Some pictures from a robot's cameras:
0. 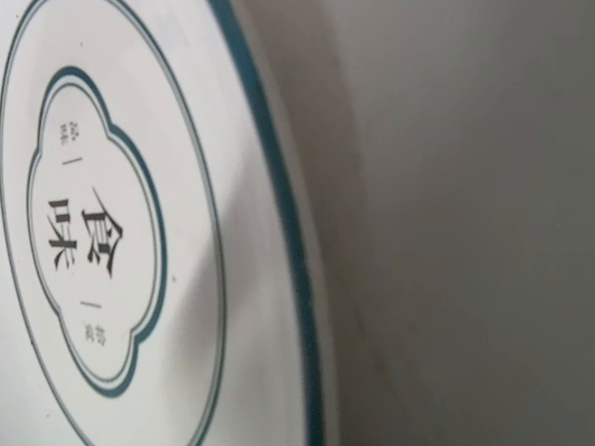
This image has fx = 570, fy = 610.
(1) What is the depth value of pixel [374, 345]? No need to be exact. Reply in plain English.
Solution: It's 3in away.
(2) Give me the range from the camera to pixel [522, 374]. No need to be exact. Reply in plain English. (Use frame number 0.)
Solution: Its depth is about 3in.
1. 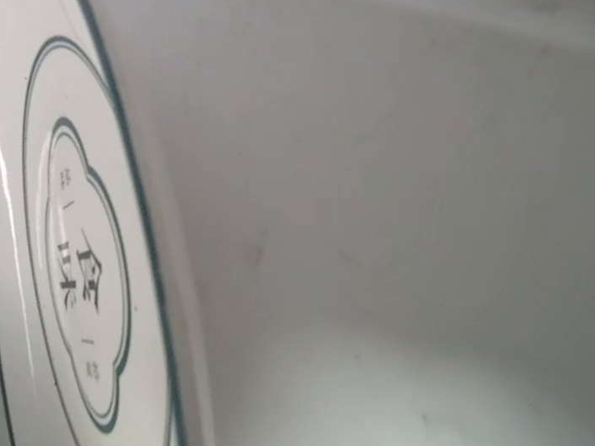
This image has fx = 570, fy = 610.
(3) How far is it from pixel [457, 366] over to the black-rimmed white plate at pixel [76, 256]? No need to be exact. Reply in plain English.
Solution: Somewhere around 4in.
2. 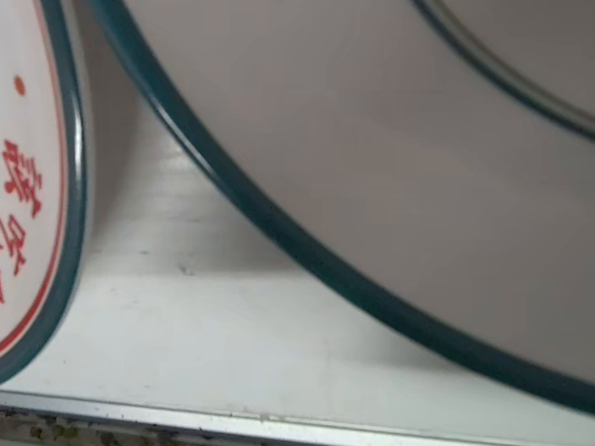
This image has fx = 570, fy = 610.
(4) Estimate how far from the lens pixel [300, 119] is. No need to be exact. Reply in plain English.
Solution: The camera is 4in from pixel [300, 119].
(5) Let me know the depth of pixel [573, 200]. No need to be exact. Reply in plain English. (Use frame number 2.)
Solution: Close to 4in.
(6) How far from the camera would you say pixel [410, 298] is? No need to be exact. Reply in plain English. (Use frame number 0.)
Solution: Pixel [410, 298] sits about 3in away.
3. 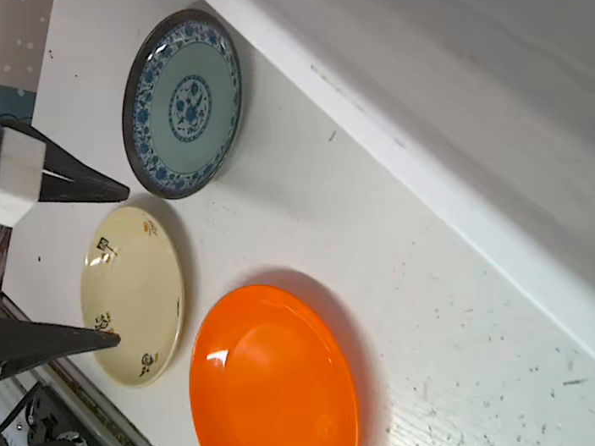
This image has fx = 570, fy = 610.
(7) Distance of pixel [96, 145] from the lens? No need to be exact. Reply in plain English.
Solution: Depth: 22in.
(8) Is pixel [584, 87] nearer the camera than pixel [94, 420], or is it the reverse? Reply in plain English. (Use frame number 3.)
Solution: Should be pixel [584, 87].
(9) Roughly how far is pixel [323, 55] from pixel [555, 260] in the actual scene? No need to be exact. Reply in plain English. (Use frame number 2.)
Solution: Close to 2in.
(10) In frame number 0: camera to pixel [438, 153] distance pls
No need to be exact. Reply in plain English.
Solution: I'd say 3in.
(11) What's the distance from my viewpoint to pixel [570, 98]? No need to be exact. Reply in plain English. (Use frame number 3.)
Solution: It's about 12in away.
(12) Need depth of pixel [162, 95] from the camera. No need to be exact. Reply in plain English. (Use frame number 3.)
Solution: Approximately 20in.
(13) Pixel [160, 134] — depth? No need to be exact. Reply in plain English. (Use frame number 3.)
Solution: The camera is 20in from pixel [160, 134].
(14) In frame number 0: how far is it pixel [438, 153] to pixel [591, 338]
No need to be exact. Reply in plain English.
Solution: Somewhere around 1in.
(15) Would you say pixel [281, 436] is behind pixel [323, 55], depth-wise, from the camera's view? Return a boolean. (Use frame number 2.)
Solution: True
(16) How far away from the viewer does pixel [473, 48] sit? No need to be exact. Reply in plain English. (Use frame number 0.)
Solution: 3in from the camera.
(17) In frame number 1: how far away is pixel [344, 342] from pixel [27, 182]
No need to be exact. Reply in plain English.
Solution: approx 5in
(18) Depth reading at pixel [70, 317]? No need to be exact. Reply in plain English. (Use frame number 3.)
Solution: Approximately 23in.
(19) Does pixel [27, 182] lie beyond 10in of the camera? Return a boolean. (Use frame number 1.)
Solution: False
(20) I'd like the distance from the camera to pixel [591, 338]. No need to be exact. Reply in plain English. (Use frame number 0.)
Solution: Estimated at 3in.
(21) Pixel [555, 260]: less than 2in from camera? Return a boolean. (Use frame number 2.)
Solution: False
